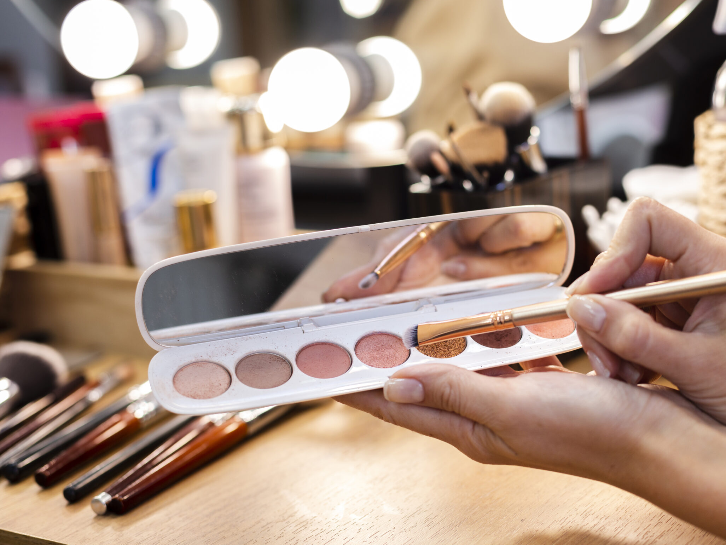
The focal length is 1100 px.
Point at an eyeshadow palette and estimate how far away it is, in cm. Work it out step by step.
Pixel: (346, 319)
Opposite edges: (150, 344), (570, 264)
Span in the image = √((570 - 150)² + (344 - 264)²) = 428 px
True span ≈ 18.5 cm
Depth = focal length × true span / span in the image = 1100 × 18.5 / 428 = 47.5 cm
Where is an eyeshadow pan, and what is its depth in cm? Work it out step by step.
Pixel: (202, 380)
Opposite edges: (173, 381), (232, 379)
Span in the image = √((232 - 173)² + (381 - 379)²) = 59 px
True span ≈ 2.5 cm
Depth = focal length × true span / span in the image = 1100 × 2.5 / 59 = 46.6 cm
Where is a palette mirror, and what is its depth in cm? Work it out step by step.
Pixel: (348, 275)
Opposite edges: (142, 308), (569, 239)
Span in the image = √((569 - 142)² + (308 - 239)²) = 433 px
True span ≈ 18.8 cm
Depth = focal length × true span / span in the image = 1100 × 18.8 / 433 = 47.8 cm
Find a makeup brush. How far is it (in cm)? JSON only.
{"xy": [631, 294], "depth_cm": 41.1}
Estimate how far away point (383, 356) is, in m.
0.472
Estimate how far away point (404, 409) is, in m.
0.440
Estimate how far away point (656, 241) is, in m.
0.428
